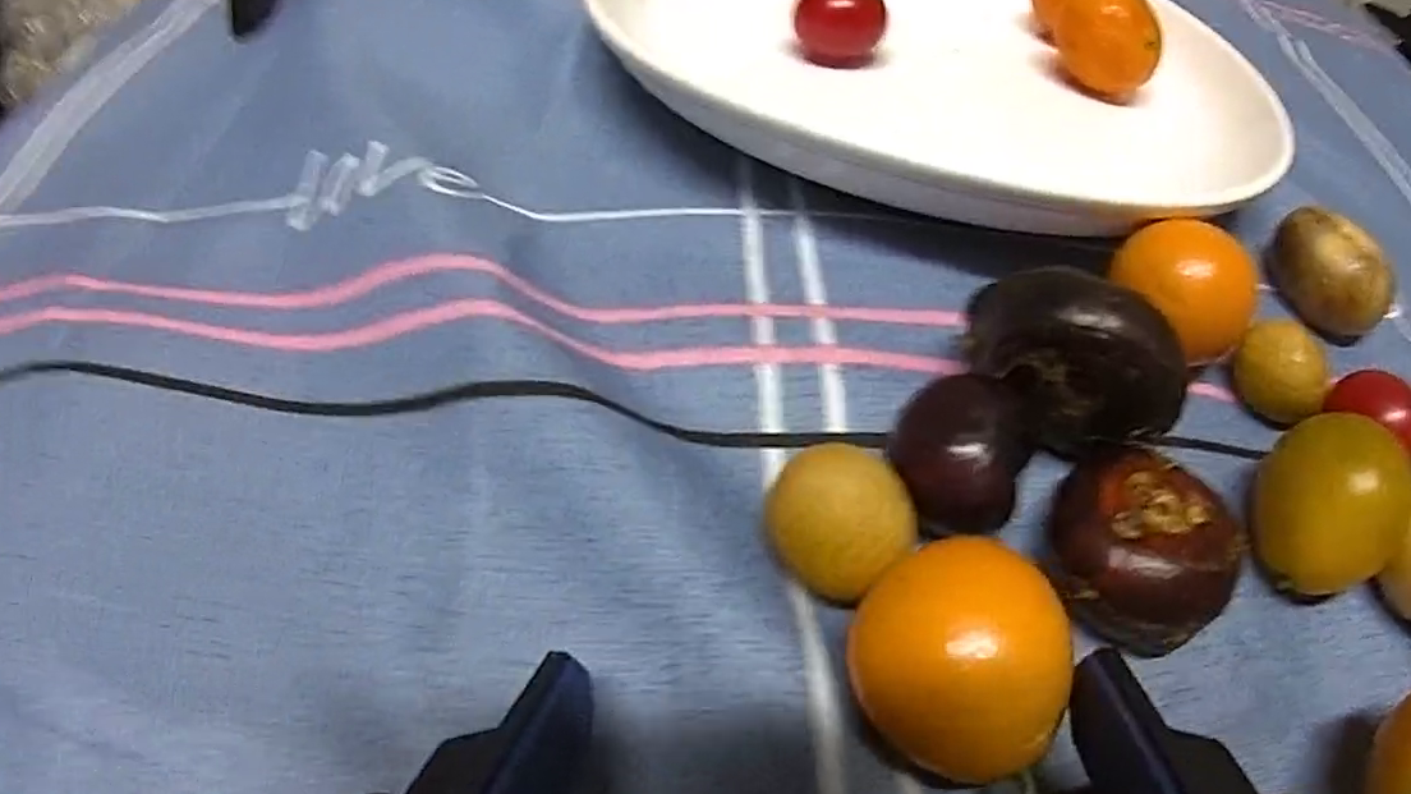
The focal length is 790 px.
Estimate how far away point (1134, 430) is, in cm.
15.0
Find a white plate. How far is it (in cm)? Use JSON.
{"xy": [963, 119], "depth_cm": 23.9}
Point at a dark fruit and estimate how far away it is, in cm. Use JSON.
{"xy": [1147, 551], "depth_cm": 13.4}
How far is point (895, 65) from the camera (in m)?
0.256
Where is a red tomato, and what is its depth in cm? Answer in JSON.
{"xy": [841, 21], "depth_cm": 23.1}
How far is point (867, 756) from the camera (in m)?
0.124
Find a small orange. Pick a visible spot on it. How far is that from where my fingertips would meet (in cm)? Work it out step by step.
Where the fingertips would meet: pixel (822, 659), depth ≈ 13.1 cm
Small orange: pixel (963, 638), depth ≈ 10.8 cm
Forward = object depth - fingertip depth = 10.8 - 13.1 = -2.3 cm
Right of the fingertips ≈ 2.0 cm
Down from the fingertips ≈ -0.9 cm
Distance = √(forward² + right² + down²) = √((-2.3)² + 2.0² + (-0.9)²) = 3.2 cm
